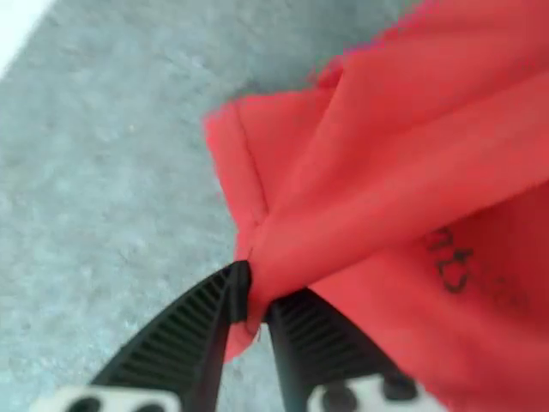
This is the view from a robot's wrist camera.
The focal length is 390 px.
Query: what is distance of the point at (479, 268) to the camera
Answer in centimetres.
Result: 15.2 cm
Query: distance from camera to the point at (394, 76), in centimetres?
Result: 14.2 cm
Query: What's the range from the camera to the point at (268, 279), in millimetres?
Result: 124 mm
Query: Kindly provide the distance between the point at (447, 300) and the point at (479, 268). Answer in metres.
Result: 0.018 m
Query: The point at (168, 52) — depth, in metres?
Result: 0.204 m
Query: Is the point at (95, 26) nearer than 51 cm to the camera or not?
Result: yes
